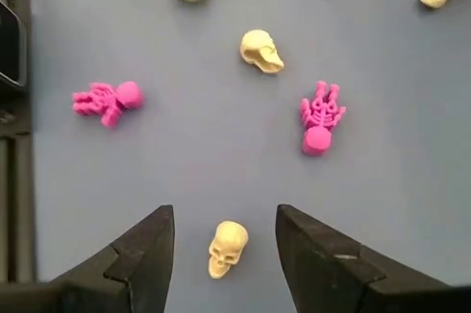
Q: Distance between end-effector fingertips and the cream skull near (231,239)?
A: About 27 mm
